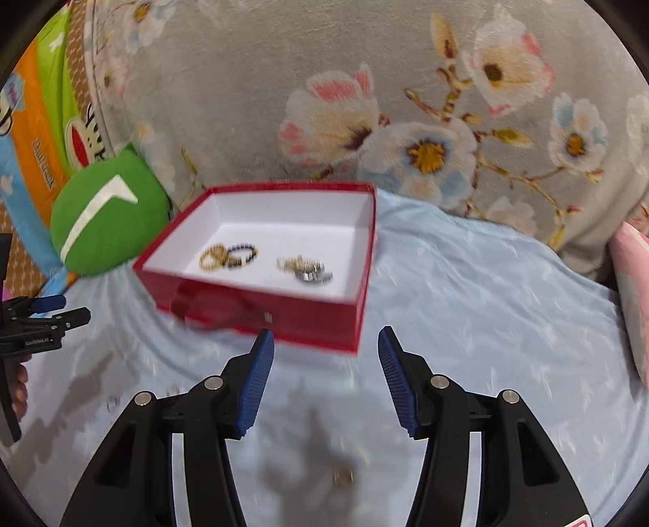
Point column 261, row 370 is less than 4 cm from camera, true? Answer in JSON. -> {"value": false}
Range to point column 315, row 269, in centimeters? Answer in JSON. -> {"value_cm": 36.4}
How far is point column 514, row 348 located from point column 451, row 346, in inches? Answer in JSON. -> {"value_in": 4.0}
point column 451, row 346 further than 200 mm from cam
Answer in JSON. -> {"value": true}
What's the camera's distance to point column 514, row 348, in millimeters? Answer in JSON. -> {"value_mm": 260}
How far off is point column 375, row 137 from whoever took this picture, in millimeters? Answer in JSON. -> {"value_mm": 371}
